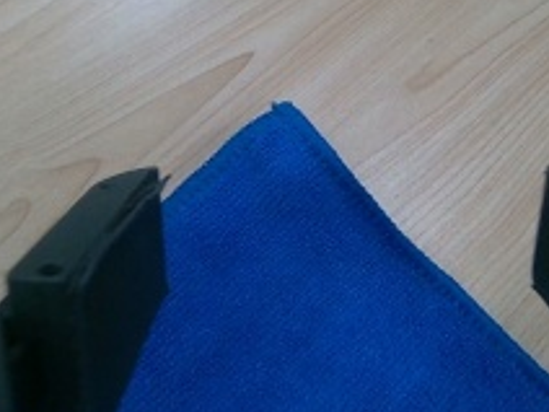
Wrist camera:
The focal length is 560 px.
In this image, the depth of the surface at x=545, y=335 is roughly 178 mm.
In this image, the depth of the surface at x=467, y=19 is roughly 239 mm.
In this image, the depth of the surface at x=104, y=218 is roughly 81 mm.
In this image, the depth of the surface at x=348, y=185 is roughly 167 mm.
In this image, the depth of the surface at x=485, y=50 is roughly 231 mm.
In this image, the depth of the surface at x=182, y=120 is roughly 200 mm.
